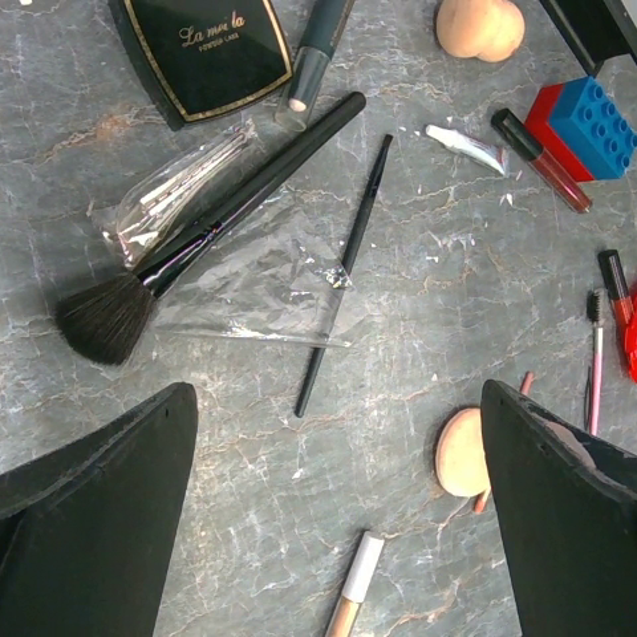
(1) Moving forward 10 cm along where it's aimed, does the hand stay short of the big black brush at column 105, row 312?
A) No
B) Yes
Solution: A
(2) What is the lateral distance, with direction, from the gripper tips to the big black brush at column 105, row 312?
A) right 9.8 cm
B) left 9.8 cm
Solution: B
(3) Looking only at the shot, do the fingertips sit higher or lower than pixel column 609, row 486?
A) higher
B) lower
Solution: A
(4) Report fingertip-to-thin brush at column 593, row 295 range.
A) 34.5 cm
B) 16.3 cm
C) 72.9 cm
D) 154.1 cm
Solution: A
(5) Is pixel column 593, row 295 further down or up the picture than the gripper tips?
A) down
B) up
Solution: B
